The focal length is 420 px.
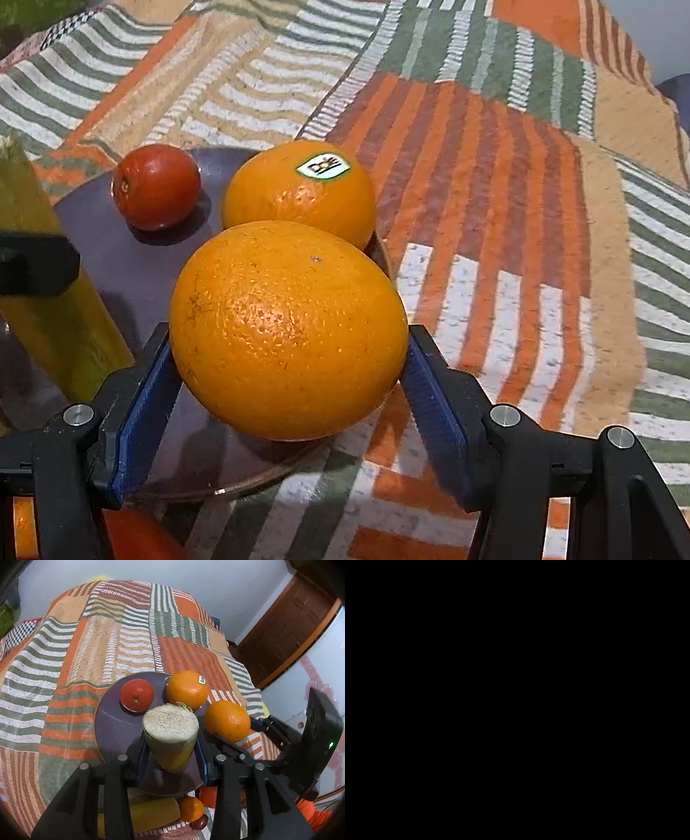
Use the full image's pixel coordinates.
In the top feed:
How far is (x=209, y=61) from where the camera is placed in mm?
283

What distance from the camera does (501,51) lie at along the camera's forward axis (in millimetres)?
323

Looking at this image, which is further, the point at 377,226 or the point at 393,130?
the point at 393,130

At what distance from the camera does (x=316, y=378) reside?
0.279 feet

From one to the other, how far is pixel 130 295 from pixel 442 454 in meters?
0.161

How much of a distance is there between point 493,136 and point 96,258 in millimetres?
253

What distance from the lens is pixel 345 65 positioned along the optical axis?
0.311m

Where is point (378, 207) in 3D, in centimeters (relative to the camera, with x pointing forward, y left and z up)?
(21.9, -1.8, 3.8)

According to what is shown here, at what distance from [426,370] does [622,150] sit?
0.333 meters

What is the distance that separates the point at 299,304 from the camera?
87mm

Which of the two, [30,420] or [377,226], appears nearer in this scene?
[30,420]

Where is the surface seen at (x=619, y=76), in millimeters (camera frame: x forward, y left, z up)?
(357, -320, 211)

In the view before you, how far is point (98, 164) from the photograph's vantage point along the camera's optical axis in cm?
22.9

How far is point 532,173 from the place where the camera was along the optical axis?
0.781ft

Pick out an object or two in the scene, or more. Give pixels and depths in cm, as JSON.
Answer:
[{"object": "large plain orange", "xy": [290, 328], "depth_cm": 8.5}]

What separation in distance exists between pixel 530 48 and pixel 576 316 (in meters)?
0.273

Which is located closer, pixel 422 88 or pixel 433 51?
pixel 422 88

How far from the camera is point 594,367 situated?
6.55 inches
